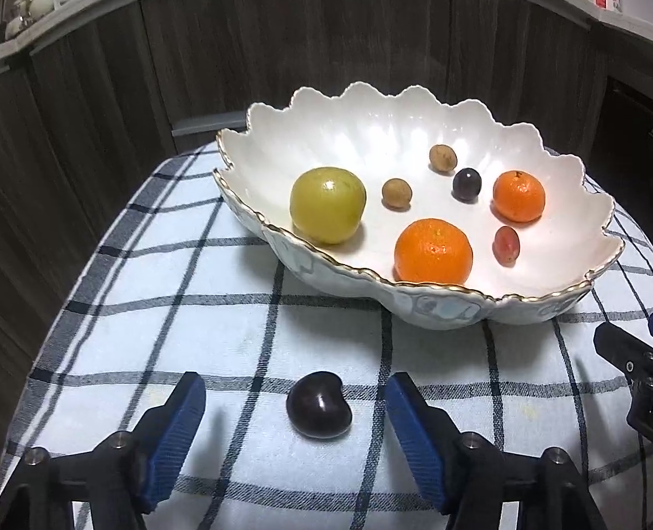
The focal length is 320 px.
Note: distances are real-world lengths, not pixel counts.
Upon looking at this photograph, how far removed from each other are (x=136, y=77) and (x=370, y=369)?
722 millimetres

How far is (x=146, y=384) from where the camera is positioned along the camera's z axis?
139mm

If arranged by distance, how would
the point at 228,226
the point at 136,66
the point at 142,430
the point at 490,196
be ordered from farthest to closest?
the point at 136,66, the point at 490,196, the point at 228,226, the point at 142,430

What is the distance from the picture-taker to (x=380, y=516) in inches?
3.93

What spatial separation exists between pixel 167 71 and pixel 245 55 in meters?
0.170

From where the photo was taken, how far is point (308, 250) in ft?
0.377

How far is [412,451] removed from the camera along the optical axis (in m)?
0.080

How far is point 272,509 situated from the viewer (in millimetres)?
101

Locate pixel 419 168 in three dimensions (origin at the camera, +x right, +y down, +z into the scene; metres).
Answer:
(0.090, -0.094, 0.289)

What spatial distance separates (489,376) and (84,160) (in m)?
0.935

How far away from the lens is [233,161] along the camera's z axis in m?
0.191

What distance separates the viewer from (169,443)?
6.9 cm

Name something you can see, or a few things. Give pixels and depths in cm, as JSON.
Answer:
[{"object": "white scalloped bowl", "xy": [559, 190], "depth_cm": 21.2}, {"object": "dark cherry", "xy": [319, 404], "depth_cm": 11.9}, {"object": "dark grape", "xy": [466, 184], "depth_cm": 24.0}, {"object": "green fruit", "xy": [327, 204], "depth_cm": 17.8}]

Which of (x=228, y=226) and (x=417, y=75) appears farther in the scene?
(x=417, y=75)

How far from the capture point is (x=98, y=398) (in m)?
0.129

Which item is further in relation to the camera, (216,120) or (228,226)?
(216,120)

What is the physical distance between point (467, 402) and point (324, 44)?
0.612m

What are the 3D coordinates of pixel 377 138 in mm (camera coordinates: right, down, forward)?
(53, -127, 300)
